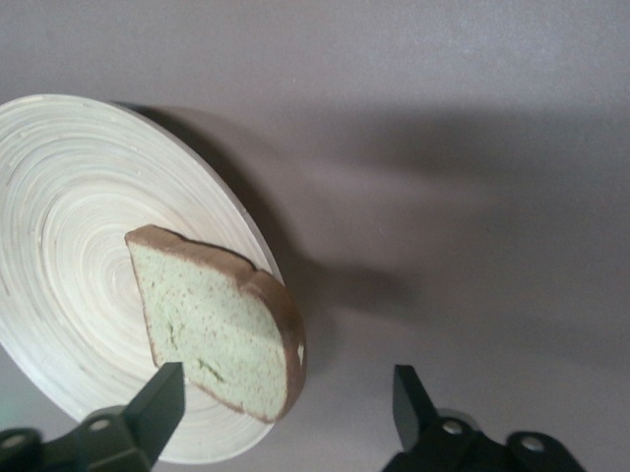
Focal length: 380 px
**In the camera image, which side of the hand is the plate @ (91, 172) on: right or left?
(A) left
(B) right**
A

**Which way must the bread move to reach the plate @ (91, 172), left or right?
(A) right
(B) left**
B

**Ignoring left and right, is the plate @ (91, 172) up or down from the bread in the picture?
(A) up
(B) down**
A

